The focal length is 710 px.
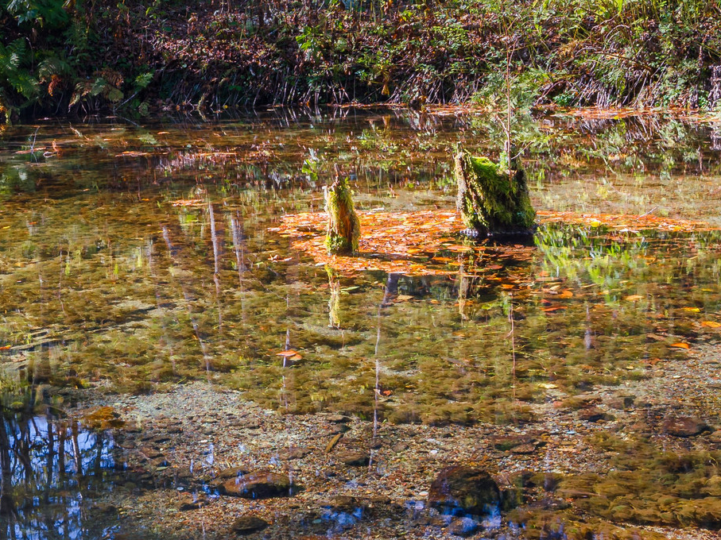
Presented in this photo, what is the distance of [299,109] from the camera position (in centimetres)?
1775

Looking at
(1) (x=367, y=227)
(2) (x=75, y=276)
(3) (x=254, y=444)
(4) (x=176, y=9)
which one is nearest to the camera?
(3) (x=254, y=444)

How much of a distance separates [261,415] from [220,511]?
29.7 inches

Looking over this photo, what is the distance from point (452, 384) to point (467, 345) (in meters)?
0.50

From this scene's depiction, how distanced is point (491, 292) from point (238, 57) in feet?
49.2

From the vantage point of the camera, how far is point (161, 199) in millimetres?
7969

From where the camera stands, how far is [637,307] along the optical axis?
433cm

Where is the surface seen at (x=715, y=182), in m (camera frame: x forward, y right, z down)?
(7.72, 3.82, -0.94)

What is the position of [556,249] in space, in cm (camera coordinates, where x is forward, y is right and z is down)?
(557, 152, -16)

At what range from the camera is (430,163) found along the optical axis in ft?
31.7

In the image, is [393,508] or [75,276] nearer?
[393,508]

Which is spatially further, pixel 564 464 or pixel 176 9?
pixel 176 9

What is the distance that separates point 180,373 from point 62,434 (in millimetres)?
732

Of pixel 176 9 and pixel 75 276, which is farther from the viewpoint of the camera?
pixel 176 9

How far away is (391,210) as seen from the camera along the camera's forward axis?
277 inches

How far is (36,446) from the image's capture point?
9.78ft

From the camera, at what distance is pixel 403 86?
17966mm

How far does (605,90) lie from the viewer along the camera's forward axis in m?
15.3

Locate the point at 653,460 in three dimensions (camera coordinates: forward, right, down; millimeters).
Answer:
(2743, 1120, 727)

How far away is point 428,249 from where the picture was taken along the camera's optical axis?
18.8 feet

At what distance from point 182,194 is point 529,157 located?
467 centimetres

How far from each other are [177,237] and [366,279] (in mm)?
2148

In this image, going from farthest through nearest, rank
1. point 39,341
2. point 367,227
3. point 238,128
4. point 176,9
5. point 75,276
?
1. point 176,9
2. point 238,128
3. point 367,227
4. point 75,276
5. point 39,341
